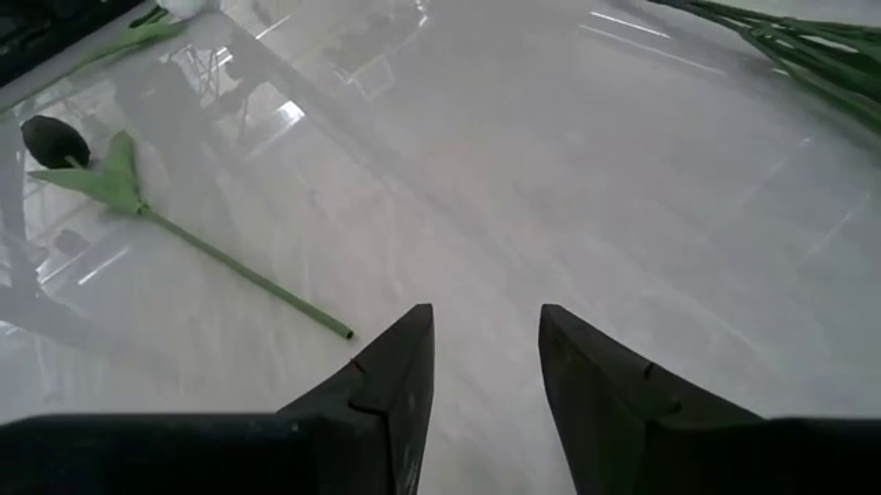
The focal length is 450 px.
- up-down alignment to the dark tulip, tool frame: 2.0 centimetres up.
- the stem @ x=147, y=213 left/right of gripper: Left.
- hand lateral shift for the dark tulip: 28.7 centimetres to the left.
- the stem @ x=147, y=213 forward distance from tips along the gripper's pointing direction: 16.3 centimetres.
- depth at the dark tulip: 30.8 centimetres.
